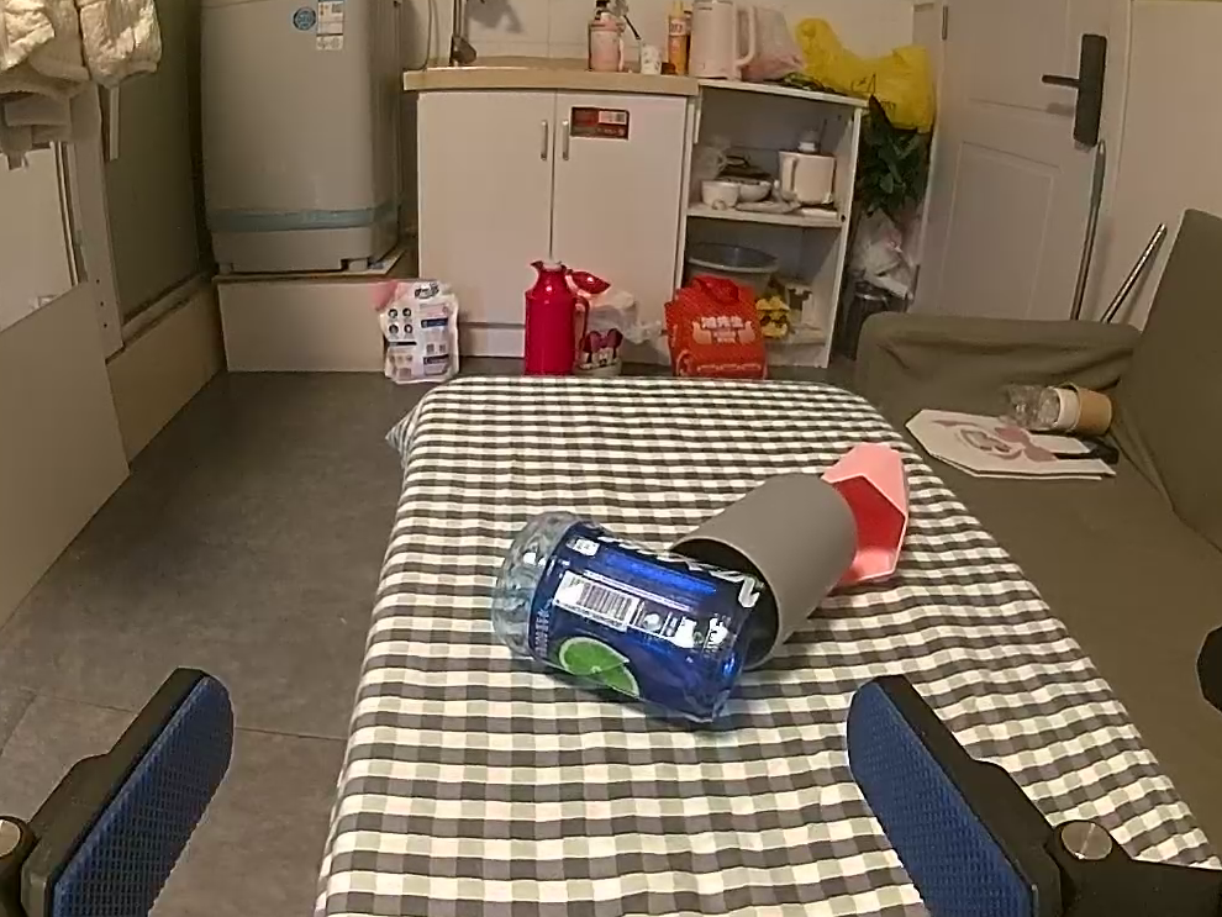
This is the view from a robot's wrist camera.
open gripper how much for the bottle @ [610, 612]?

6.4cm

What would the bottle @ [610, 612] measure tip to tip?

11.7cm

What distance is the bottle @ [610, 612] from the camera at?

31.3cm

